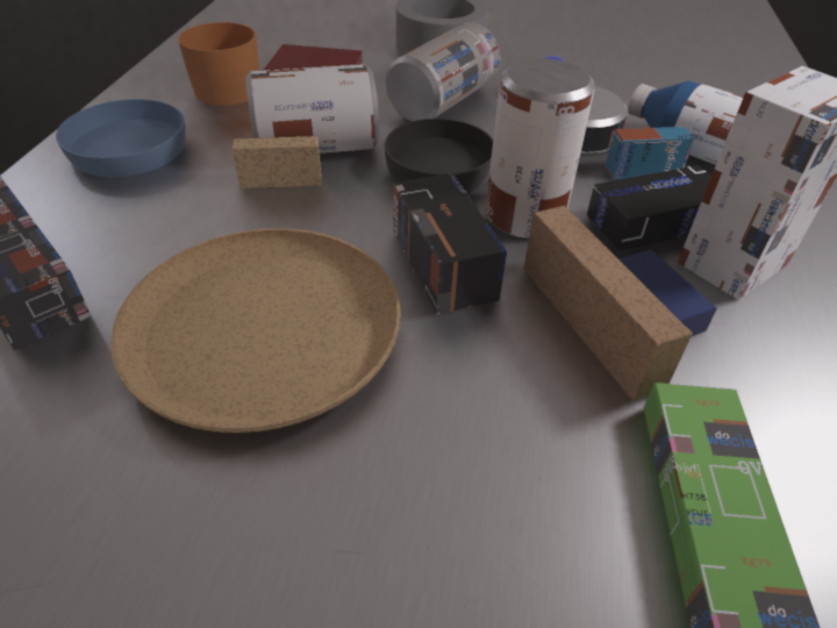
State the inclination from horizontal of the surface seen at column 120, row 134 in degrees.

0

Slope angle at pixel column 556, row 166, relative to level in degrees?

90

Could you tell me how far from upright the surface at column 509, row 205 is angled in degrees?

0

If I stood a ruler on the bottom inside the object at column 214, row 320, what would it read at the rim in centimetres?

1.4

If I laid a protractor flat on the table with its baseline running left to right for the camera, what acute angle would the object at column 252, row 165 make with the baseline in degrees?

7

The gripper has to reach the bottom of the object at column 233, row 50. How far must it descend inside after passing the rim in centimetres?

5.4

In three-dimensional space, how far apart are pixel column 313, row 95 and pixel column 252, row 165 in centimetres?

7.9

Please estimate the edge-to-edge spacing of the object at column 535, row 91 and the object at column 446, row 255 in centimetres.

2.9

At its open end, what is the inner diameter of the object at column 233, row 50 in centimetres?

7.3

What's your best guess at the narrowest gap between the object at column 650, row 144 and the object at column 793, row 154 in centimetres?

8.4

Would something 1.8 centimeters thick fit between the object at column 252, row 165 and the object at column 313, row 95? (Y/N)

N

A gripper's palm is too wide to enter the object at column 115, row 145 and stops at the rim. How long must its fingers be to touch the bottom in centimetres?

1.9

